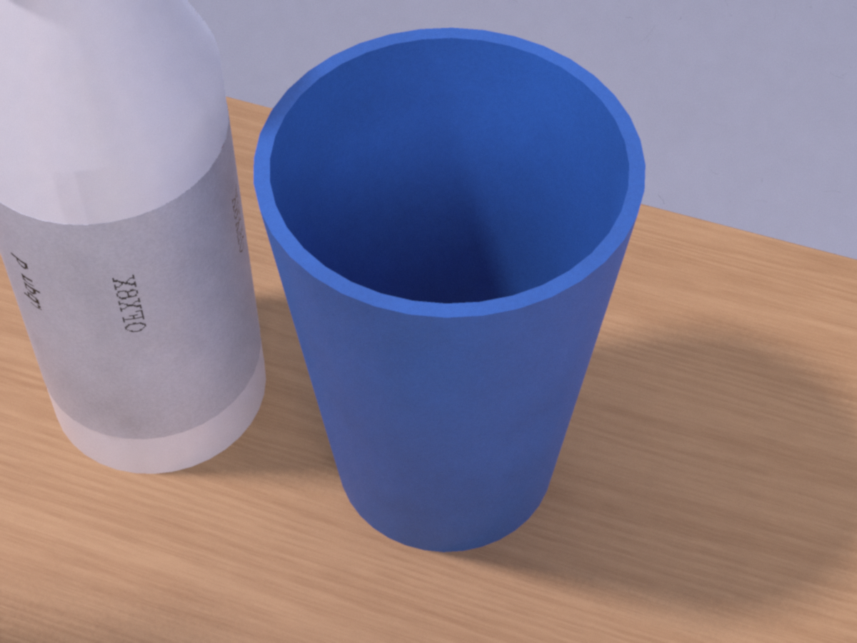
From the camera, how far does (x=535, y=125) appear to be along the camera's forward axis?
1.048ft

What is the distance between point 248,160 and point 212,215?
0.116m

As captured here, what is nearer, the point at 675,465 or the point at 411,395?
the point at 411,395

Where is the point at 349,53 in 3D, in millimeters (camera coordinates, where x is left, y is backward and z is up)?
(15, -308, 52)

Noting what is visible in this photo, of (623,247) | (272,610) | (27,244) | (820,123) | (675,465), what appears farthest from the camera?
(820,123)

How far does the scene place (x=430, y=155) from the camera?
1.090ft

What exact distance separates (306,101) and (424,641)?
0.397ft

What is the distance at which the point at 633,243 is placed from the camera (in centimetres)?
41.1

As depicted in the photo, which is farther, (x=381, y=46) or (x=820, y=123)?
(x=820, y=123)

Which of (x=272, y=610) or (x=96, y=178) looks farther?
(x=272, y=610)

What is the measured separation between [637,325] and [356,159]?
0.339 feet

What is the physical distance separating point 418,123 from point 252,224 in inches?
4.00

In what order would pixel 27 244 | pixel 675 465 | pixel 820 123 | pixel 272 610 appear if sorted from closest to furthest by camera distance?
pixel 27 244 → pixel 272 610 → pixel 675 465 → pixel 820 123

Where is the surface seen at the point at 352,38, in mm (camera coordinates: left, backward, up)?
(68, -1407, 253)

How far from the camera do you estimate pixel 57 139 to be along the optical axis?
283 millimetres

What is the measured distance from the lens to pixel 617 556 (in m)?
0.356

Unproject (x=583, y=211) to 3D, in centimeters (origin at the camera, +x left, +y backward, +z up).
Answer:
(-3.2, -31.9, 2.2)

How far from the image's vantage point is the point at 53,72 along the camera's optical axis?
27.7 centimetres

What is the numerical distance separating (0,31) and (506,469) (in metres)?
0.132

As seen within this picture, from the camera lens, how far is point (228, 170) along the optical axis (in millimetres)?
317

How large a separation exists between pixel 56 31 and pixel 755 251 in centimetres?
20.5

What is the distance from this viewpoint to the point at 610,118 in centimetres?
29.8

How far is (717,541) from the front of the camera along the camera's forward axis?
1.175ft
